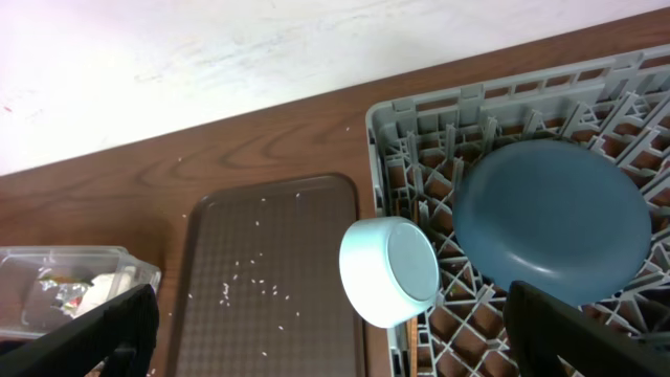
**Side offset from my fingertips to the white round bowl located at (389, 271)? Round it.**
Best guess: 5 cm to the right.

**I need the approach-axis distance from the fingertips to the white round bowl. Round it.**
19 cm along the approach axis.

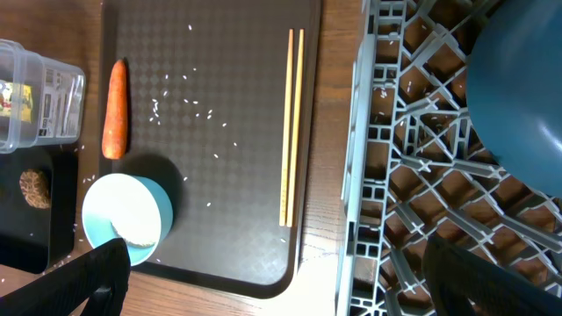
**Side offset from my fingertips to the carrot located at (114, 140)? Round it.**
Best guess: 22 cm to the left.

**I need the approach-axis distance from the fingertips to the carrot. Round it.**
28 cm along the approach axis.

